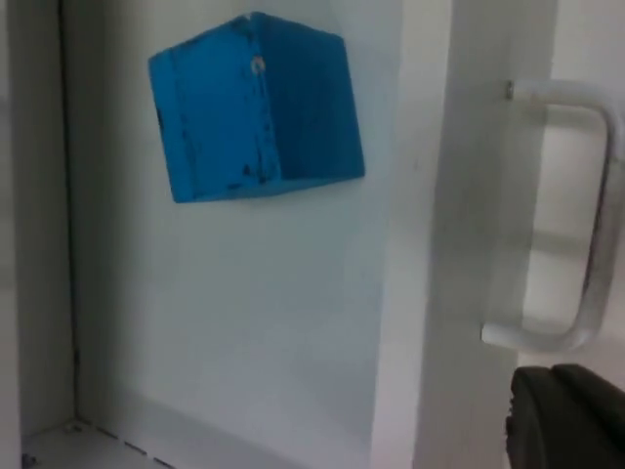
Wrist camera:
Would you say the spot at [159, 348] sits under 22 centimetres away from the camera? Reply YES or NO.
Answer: NO.
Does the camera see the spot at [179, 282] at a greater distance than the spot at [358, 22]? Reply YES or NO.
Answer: YES.
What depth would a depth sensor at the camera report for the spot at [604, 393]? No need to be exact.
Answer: 10 centimetres.
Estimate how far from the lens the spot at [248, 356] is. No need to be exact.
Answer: 26 centimetres.
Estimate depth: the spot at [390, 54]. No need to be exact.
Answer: 21 centimetres.
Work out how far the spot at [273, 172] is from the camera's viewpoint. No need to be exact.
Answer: 18 centimetres.
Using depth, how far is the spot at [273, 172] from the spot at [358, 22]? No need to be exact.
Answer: 7 centimetres.
